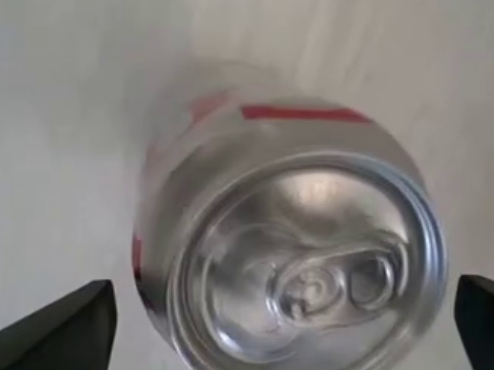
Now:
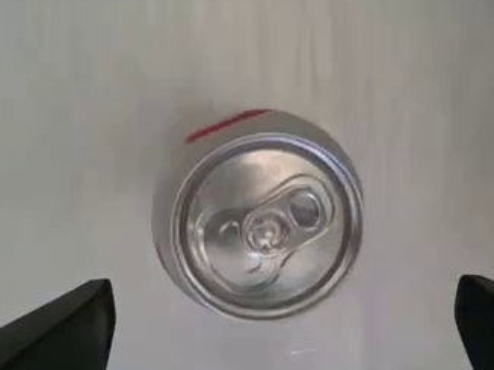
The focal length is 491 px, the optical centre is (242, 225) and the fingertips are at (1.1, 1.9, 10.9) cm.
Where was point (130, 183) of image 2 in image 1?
[81, 135]
